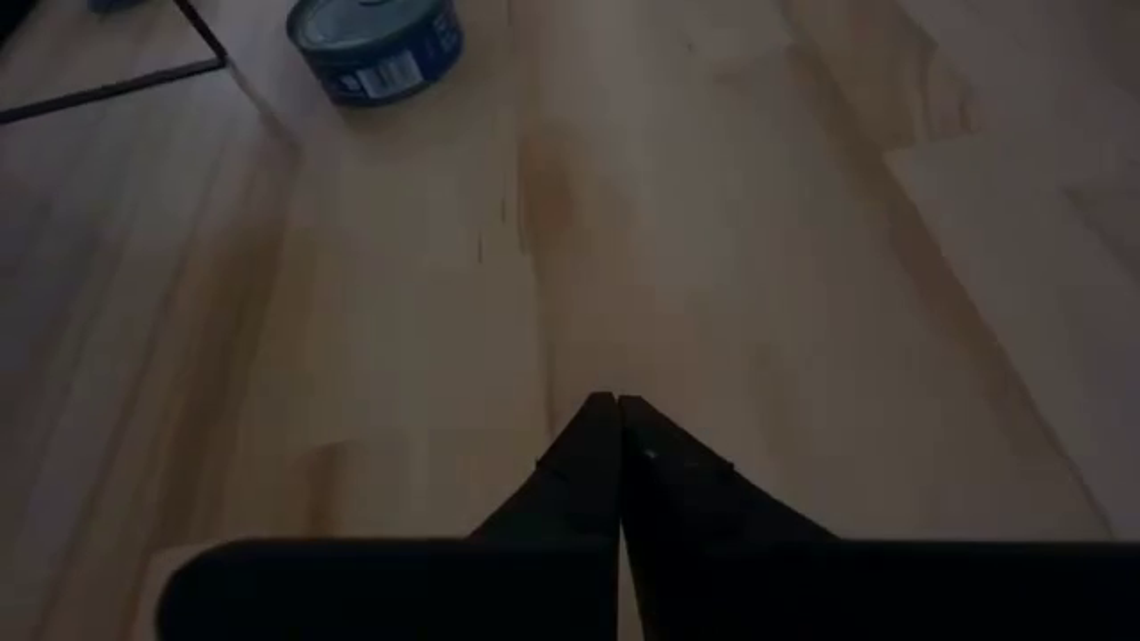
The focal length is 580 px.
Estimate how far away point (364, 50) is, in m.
0.27
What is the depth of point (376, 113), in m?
0.29
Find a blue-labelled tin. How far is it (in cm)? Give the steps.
Position in the image: (382, 45)
Edge pixels: (303, 53), (458, 53)
Span in pixels = 458 - 303 = 155 px
Physical span: about 7.5 cm
Distance = focal length * physical span / span in pixels = 580 * 7.5 / 155 = 28.1 cm
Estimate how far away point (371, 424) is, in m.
0.20
